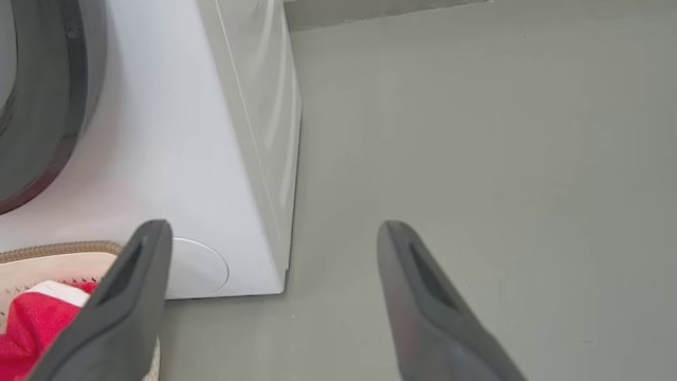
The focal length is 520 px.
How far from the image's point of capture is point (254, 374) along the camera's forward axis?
512 millimetres

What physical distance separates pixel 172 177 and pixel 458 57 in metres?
0.620

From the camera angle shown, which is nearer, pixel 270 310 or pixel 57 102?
pixel 57 102

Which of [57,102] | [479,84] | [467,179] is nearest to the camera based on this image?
[57,102]

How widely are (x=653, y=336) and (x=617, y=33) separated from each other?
58.3 cm

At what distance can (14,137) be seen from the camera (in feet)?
1.230

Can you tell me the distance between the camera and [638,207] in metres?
0.608

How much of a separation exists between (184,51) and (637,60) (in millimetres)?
721

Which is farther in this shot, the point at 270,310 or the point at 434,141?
the point at 434,141

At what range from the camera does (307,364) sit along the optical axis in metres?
0.513

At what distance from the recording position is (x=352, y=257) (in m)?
0.607

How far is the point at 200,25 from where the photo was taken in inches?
14.07

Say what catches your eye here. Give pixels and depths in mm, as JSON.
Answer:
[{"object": "machine", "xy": [181, 83], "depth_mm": 387}]

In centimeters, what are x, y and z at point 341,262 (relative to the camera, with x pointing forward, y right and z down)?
(60.2, 0.3, 8.2)

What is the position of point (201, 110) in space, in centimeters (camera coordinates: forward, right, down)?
(40.3, -10.8, -6.3)

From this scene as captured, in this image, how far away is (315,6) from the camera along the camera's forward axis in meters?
1.009

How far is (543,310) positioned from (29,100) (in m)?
0.486

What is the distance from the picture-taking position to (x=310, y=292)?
576 mm
